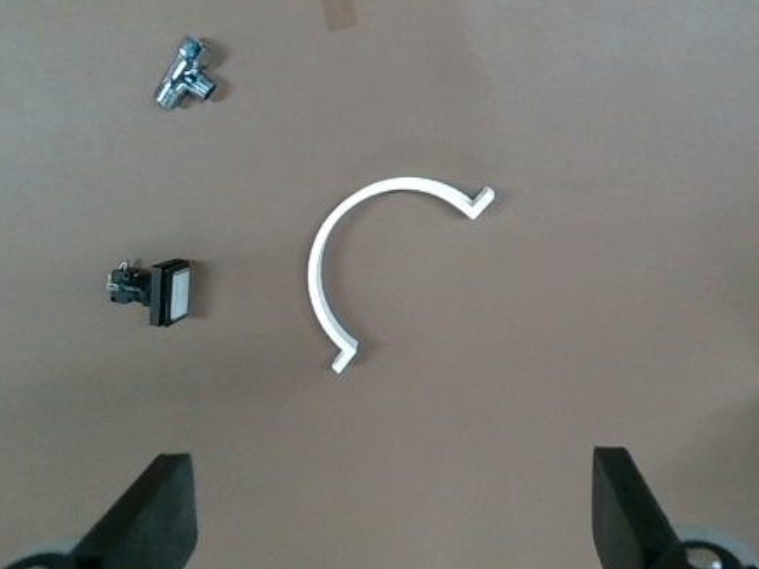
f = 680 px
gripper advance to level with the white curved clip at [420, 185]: 39 cm.
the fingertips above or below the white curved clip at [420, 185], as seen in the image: Below.
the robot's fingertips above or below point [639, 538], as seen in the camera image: Above.
